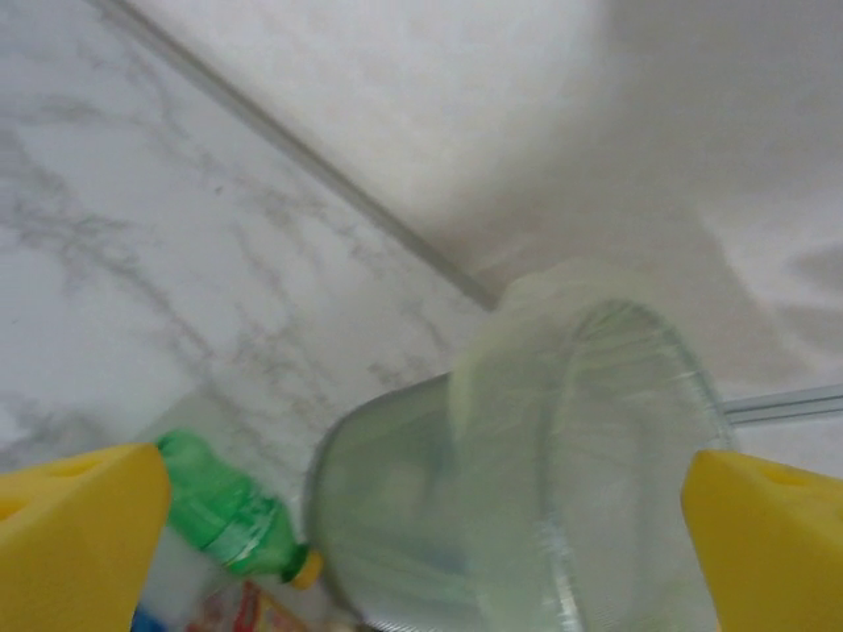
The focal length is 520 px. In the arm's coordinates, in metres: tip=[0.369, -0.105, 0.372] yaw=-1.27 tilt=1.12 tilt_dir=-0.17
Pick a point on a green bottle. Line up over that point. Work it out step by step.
Green bottle: pixel (231, 514)
Going straight down, the gripper lands at: (58, 513)
Gap right in the picture ≈ 0.093 m
Gap up in the picture ≈ 0.003 m
Picture right, in the arm's axes = (cos(yaw), sin(yaw)) = (cos(-1.27), sin(-1.27)) = (0.296, -0.955)
Picture up, in the arm's axes = (-sin(yaw), cos(yaw)) = (0.955, 0.296)
Move = gap right · picture right + gap up · picture up = 0.093 · (0.296, -0.955) + 0.003 · (0.955, 0.296) = (0.030, -0.088) m
Goal = tip + move = (0.369, -0.105) + (0.030, -0.088) = (0.399, -0.193) m
Length of the move = √(0.030² + (-0.088)²) = 0.093 m
Lined up already (within 0.02 m)? 0.093 ≥ 0.02, so no
